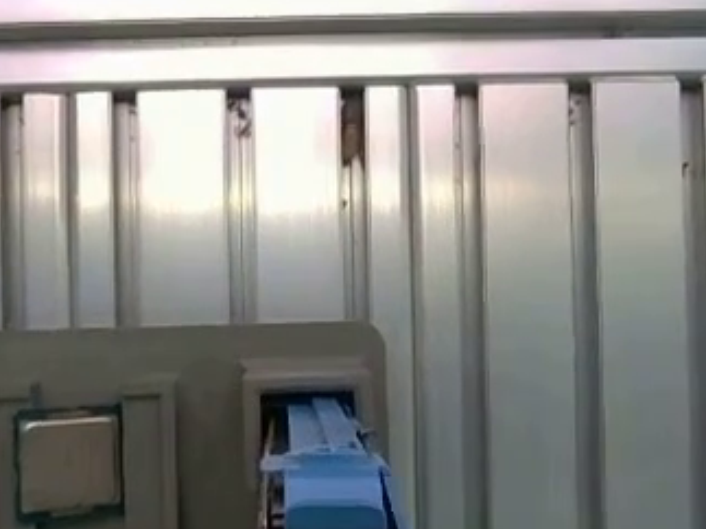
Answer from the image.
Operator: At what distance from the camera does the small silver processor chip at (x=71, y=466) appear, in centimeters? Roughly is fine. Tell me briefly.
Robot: Looks like 28 cm.
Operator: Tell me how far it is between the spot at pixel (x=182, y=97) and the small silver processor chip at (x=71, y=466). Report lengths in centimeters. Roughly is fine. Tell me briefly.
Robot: Roughly 13 cm.
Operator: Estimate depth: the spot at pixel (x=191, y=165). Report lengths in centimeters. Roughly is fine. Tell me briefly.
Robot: Somewhere near 30 cm.
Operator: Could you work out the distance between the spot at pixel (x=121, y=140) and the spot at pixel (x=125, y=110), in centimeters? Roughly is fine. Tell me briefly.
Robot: Close to 1 cm.
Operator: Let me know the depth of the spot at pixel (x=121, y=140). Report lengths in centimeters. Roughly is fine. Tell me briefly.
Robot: Its depth is about 30 cm.
